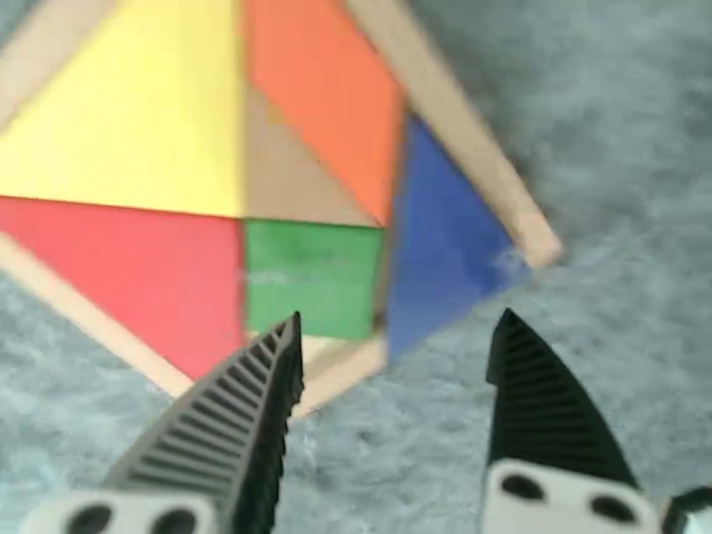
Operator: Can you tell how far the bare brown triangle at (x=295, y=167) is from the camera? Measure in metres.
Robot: I'd say 0.116 metres.
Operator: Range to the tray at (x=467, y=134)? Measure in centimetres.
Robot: The tray at (x=467, y=134) sits about 11.0 centimetres away.
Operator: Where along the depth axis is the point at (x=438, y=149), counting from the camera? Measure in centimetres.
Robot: Somewhere near 11.3 centimetres.
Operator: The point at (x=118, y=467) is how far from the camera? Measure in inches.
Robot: 3.1 inches.
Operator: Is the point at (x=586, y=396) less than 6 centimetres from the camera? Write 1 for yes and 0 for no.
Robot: 0
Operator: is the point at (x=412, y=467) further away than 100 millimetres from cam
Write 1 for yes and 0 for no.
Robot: 1
